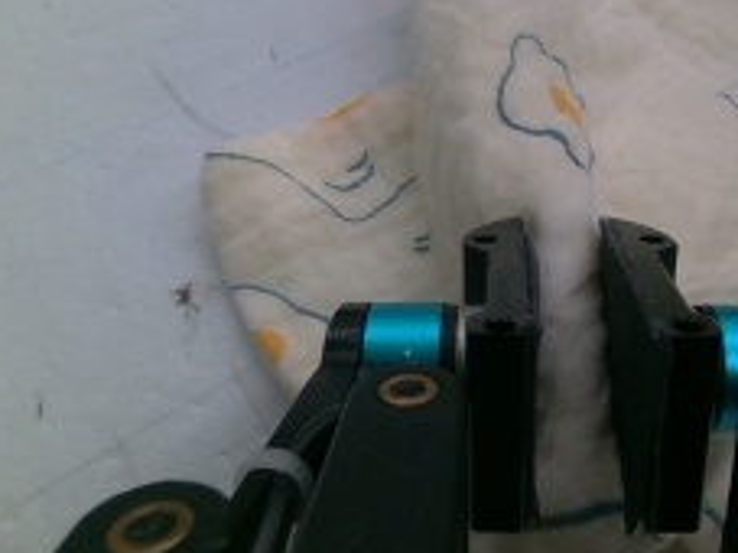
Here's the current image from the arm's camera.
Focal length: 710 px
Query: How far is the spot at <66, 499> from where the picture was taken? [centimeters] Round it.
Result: 12
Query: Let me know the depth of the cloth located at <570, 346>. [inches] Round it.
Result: 4
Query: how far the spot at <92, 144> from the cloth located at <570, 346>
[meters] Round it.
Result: 0.10
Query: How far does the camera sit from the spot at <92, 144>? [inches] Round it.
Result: 6
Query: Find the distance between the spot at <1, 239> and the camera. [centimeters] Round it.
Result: 14
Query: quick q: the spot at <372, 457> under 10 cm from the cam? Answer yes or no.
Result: yes
